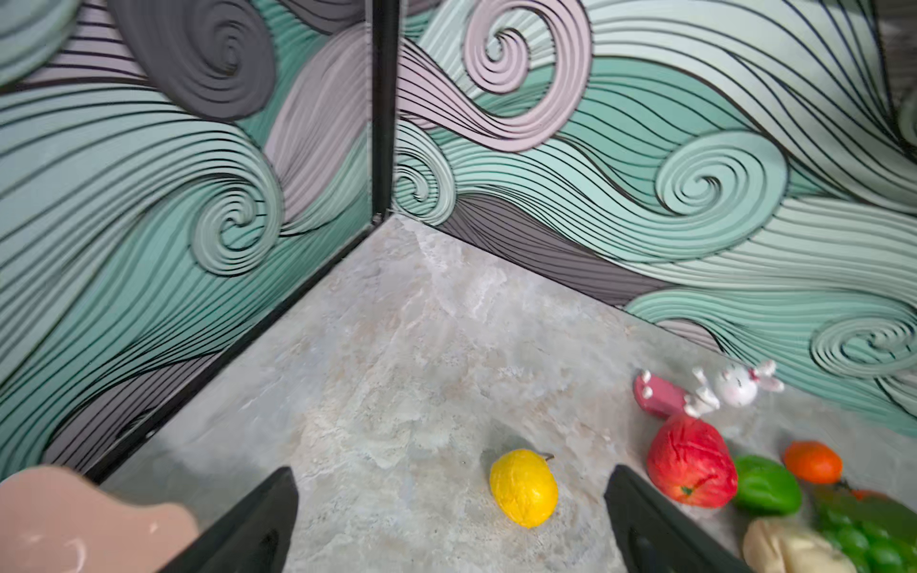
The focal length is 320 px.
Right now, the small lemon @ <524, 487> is 20.1 centimetres from the gripper tips.
